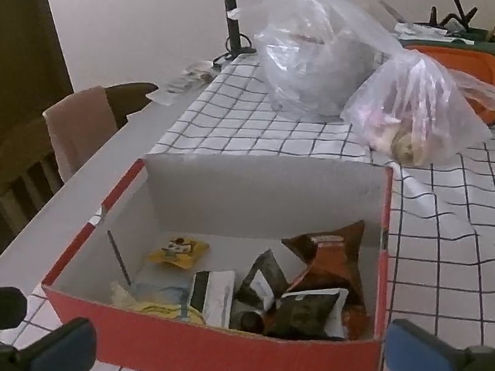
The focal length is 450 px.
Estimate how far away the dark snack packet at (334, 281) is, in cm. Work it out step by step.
Real span ≈ 6.4 cm
Opposite edges: (292, 283), (360, 280)
Apparent span = √((360 − 292)² + (283 − 280)²) = 68 px
Depth = focal length × real span ÷ apparent span = 450 × 6.4 ÷ 68 = 42.4 cm
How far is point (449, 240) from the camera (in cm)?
47.7
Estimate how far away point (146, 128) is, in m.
0.817
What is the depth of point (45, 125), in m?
0.888
